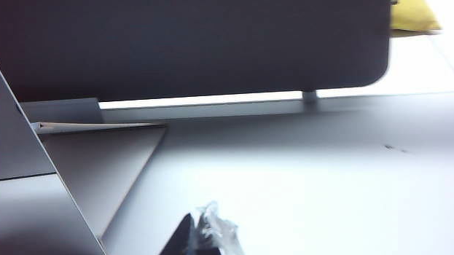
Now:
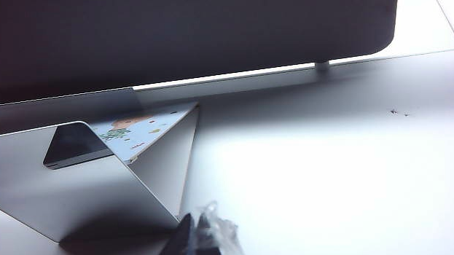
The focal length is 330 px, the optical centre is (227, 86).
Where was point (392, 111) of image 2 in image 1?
[387, 147]
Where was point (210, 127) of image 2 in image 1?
[172, 149]
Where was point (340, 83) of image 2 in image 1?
[329, 115]
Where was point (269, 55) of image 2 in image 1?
[252, 74]
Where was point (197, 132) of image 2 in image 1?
[157, 153]
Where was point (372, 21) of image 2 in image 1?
[367, 42]
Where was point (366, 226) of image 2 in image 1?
out of view
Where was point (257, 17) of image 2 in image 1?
[242, 23]
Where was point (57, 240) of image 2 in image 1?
out of view
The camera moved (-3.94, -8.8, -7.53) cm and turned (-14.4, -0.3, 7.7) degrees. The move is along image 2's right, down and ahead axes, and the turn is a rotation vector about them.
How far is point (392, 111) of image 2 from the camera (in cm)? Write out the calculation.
Same point in image 1: (387, 147)
Lens distortion: small
With the camera's turn undone = (387, 147) rotated by (14.4, 0.3, -7.7) degrees = (389, 42)
Parallax in y = 42 - 111 = -69 px
Pixels from centre = 42 - 86 = -44 px
Depth = (focal length × move down - pixels from centre × move ahead) / parallax = (330 × (-8.8) - (-44) × (-7.53)) / (-69) = (-2904 - 331.32) / (-69) = -3235.32 / (-69) = 46.9 cm
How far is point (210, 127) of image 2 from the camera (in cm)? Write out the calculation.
Same point in image 1: (172, 149)
Lens distortion: small
With the camera's turn undone = (172, 149) rotated by (14.4, 0.3, -7.7) degrees = (178, 72)
Parallax in y = 72 - 127 = -55 px
Pixels from centre = 72 - 86 = -14 px
Depth = (focal length × move down - pixels from centre × move ahead) / parallax = (330 × (-8.8) - (-14) × (-7.53)) / (-55) = (-2904 - 105.42) / (-55) = -3009.42 / (-55) = 54.7 cm
